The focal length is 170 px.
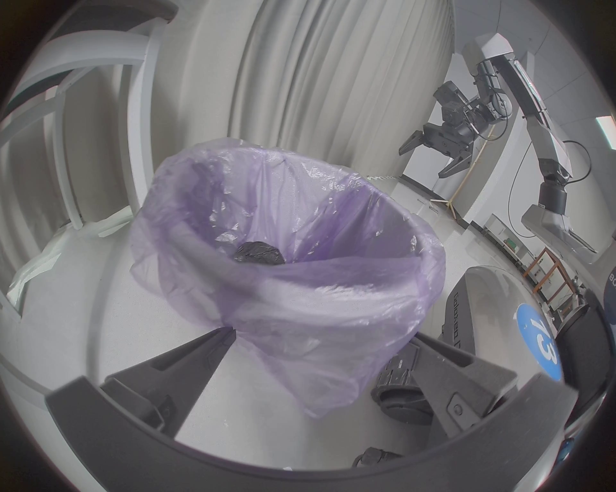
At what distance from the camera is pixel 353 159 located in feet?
3.227

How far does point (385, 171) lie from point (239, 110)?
176.5 centimetres

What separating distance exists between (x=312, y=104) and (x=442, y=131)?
0.522 meters

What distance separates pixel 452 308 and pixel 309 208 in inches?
9.19

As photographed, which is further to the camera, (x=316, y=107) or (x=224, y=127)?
(x=316, y=107)

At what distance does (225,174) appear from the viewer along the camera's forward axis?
0.176 meters

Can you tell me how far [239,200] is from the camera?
0.202 metres

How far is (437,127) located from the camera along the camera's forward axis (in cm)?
20.4

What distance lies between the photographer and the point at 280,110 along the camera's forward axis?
386 millimetres

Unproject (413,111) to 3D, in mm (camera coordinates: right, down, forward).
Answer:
(1094, -1393, 1229)

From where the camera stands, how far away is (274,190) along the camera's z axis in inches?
8.66

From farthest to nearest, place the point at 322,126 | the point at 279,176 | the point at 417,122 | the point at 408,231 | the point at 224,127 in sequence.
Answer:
the point at 417,122, the point at 322,126, the point at 224,127, the point at 279,176, the point at 408,231

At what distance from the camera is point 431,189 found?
2.361 m

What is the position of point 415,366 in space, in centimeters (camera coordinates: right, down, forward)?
(5.2, 5.8, 6.1)

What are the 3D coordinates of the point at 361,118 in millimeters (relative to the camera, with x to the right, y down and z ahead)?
(302, -720, 762)

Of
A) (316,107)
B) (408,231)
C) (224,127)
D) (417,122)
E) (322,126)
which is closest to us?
(408,231)

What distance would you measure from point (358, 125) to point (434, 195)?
2462 millimetres

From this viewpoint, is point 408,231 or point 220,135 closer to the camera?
point 408,231

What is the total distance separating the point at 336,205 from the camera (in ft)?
0.742

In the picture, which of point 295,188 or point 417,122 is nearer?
point 295,188

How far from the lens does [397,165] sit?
1.914 meters

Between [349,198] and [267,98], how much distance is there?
38.3 cm

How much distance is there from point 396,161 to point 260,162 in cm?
219.3
